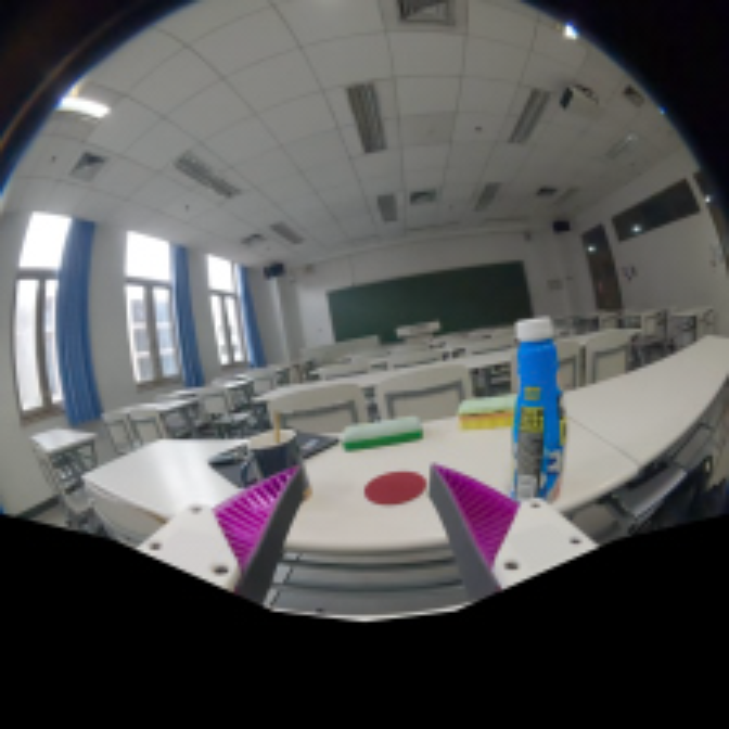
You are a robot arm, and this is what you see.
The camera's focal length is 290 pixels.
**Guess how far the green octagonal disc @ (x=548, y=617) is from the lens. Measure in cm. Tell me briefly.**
I don't see the green octagonal disc anywhere in the frame.

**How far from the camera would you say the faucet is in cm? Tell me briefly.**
I can't find the faucet in this picture.

